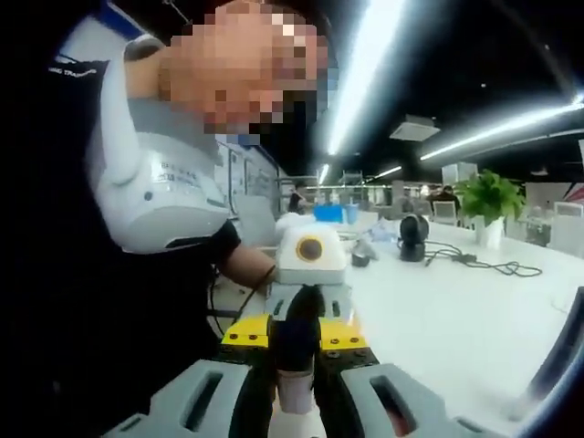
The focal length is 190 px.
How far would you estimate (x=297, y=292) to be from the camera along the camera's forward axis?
0.201 metres

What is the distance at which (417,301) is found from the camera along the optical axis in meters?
0.283

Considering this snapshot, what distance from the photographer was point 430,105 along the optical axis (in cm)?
242.5

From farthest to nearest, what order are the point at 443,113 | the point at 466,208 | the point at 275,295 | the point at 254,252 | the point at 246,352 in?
the point at 443,113, the point at 466,208, the point at 254,252, the point at 275,295, the point at 246,352

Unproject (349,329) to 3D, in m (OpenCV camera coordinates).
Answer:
(0.024, 0.054, 0.087)

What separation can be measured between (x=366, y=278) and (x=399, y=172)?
5.650 metres

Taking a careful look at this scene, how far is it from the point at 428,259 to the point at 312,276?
1.564 ft

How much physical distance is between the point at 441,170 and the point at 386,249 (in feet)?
17.431

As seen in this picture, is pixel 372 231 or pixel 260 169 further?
pixel 260 169

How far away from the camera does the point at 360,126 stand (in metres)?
3.863

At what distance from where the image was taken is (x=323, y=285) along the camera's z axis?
208 mm

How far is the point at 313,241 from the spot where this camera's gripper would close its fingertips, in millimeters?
80

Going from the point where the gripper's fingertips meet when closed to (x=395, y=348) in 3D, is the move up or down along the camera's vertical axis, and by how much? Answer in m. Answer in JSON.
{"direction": "down", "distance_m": 0.094}

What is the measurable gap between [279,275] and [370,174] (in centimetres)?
592.4

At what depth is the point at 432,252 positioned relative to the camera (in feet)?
1.838

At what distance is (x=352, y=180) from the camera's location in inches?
223.70

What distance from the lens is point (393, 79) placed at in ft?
6.806

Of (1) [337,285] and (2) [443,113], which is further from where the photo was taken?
(2) [443,113]

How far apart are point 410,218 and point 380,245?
0.815 ft

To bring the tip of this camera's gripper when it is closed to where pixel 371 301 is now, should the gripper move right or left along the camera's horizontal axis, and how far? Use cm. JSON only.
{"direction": "right", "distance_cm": 11.3}

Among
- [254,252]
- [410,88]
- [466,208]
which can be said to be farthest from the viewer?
[410,88]

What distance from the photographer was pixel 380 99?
8.901ft

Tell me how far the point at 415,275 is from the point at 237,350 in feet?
1.517

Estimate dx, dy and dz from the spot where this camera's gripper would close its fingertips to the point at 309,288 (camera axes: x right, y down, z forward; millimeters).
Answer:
(-2, 17, 83)

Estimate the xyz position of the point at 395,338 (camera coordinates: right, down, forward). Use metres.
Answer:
(0.122, 0.148, 0.200)

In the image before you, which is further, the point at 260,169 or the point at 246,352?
the point at 260,169

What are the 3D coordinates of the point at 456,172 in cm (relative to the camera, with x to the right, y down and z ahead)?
(401.3, -134.3, 371.6)
